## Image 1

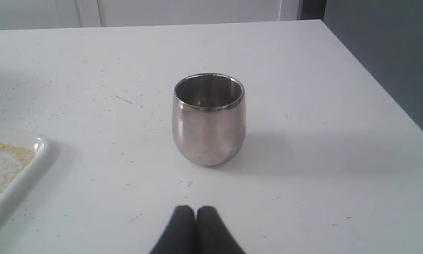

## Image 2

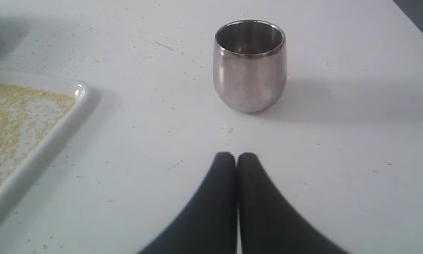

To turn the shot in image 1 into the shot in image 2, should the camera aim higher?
no
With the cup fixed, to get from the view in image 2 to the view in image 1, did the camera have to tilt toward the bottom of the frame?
no
